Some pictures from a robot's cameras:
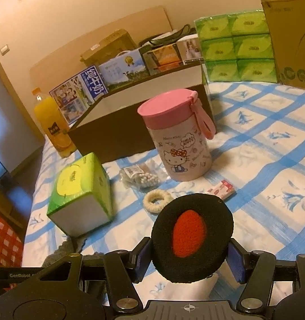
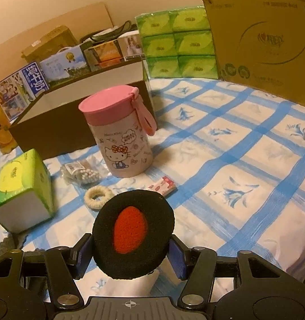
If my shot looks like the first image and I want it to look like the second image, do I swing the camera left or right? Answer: right
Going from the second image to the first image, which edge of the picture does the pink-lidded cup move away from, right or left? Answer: left
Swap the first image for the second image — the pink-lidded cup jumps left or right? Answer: left
